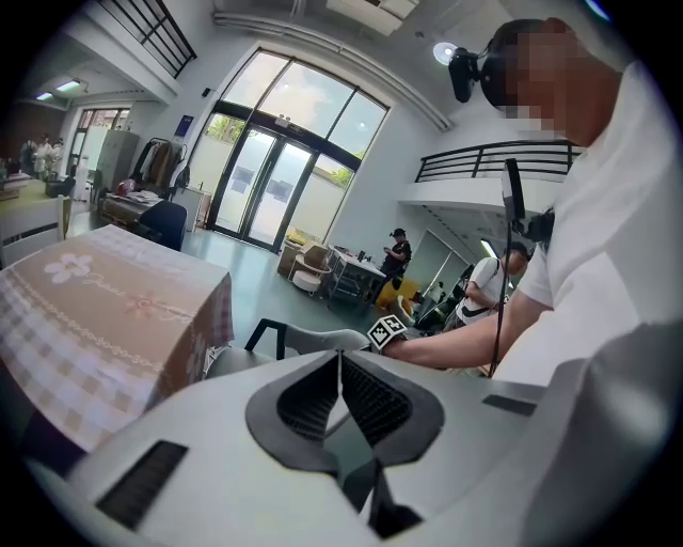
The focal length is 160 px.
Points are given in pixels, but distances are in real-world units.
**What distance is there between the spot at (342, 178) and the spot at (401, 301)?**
Somewhere around 139.4 in.

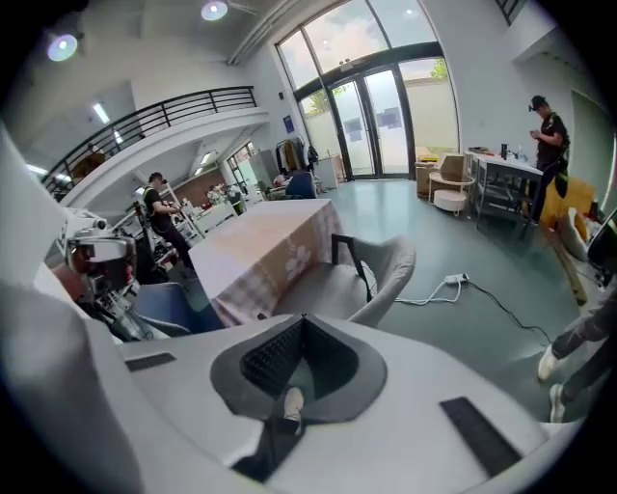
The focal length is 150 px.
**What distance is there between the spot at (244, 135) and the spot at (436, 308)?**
Somewhere around 280.1 in.

